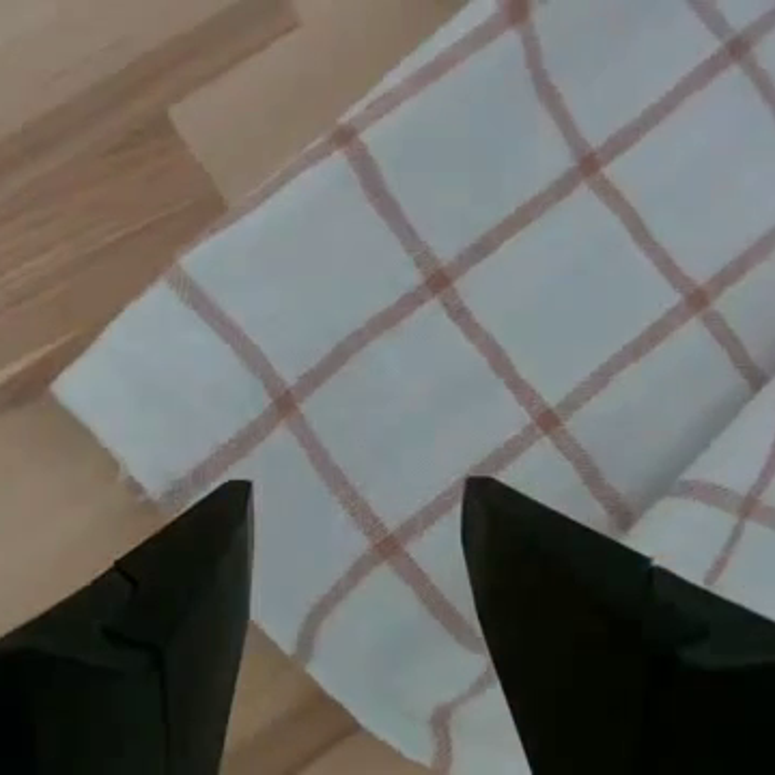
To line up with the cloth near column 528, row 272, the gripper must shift right.
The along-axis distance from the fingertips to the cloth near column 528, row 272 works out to 0.131 m.
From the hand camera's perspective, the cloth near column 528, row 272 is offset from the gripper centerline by 0.016 m up.
